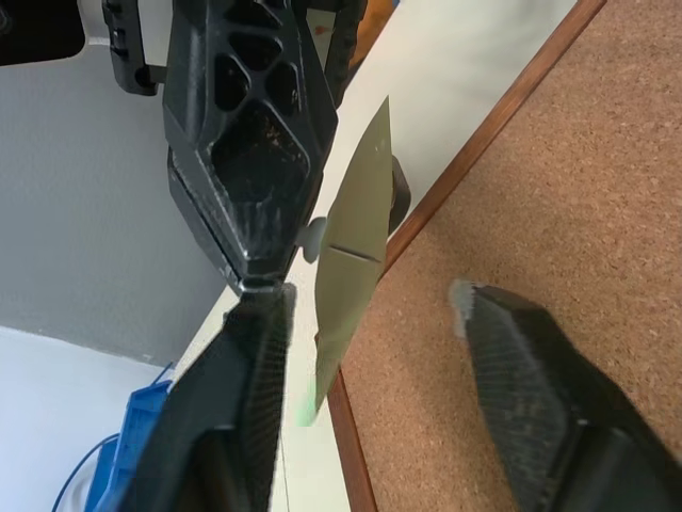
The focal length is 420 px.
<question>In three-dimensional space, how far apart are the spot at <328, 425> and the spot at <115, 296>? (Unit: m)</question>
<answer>About 0.670 metres</answer>
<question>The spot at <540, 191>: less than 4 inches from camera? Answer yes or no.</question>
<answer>No</answer>
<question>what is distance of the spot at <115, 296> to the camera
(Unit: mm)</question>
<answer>About 810 millimetres</answer>
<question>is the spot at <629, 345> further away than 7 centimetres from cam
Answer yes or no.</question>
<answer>Yes</answer>
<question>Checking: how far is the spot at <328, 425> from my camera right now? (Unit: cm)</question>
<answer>About 29.8 centimetres</answer>
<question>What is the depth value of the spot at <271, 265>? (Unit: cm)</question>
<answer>About 7.7 centimetres</answer>
